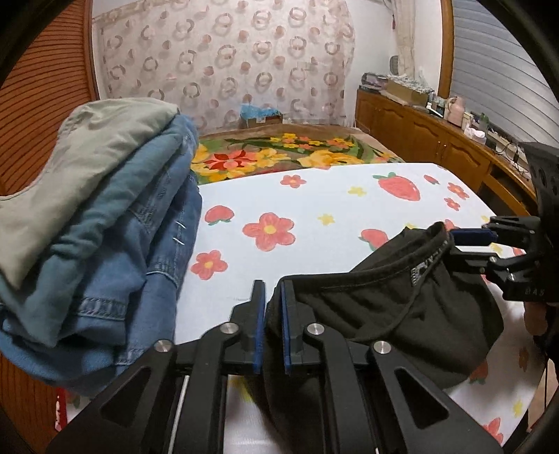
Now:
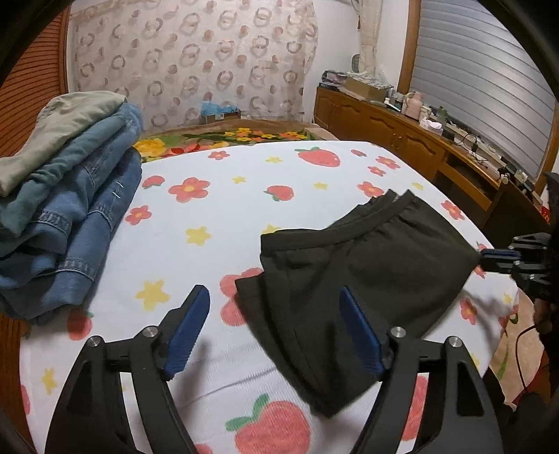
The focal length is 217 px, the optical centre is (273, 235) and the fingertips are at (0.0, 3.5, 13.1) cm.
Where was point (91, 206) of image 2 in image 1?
[149, 264]
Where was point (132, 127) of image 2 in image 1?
[189, 147]
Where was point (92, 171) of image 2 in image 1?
[146, 218]
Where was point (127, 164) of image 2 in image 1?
[184, 193]
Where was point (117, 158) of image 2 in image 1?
[174, 191]
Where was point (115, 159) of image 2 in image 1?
[172, 192]
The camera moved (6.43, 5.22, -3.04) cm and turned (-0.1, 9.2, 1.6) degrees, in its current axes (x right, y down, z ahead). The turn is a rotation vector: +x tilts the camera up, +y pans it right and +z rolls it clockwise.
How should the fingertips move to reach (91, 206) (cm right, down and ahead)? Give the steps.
Same point in image 1: (149, 264)
Lens distortion: too large to triangulate
Depth by eye ≈ 15.5 cm
Right of the camera ≈ -17.9 cm
Down from the camera ≈ -2.9 cm
Offset = (right, down, depth) - fingertips = (-17.9, -2.9, 15.5) - (0.0, 3.5, 13.1) = (-17.9, -6.4, 2.4) cm
Between the fingers? no
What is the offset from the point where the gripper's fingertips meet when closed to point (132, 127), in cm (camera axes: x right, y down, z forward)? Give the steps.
Same point in image 1: (189, 147)
Lens distortion: too large to triangulate
Depth by eye ≈ 21.4 cm
Right of the camera ≈ -18.5 cm
Down from the camera ≈ -14.1 cm
Offset = (right, down, depth) - fingertips = (-18.5, -14.1, 21.4) - (0.0, 3.5, 13.1) = (-18.5, -17.6, 8.3) cm
Between the fingers? no
